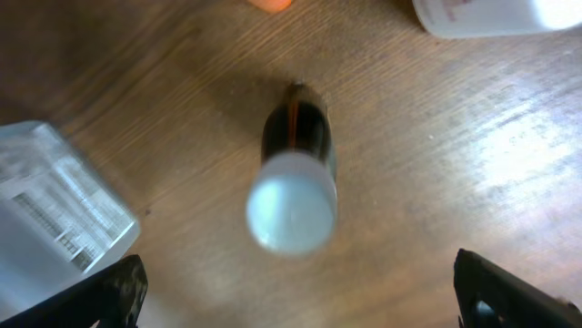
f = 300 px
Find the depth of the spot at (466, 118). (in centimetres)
I'd estimate 18.5 centimetres.

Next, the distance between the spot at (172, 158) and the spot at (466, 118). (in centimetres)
~20.1 centimetres

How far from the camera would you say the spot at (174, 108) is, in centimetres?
Approximately 20.0 centimetres.

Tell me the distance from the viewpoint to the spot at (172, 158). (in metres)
I'd say 0.214 metres.

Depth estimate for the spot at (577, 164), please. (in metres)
The depth is 0.189 metres.

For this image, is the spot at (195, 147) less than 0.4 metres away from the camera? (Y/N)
Y

